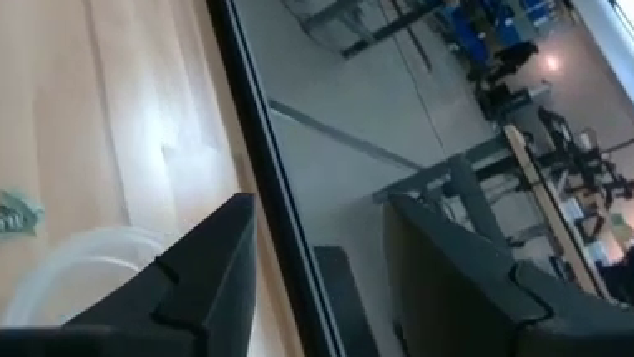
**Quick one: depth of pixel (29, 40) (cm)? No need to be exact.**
~27 cm

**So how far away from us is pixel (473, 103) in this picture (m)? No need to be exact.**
~5.02 m

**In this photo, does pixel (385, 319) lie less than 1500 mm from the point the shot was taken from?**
no

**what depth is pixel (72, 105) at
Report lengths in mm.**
~275 mm

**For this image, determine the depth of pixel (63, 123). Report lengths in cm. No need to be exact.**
~27 cm

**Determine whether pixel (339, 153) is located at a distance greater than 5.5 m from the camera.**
no

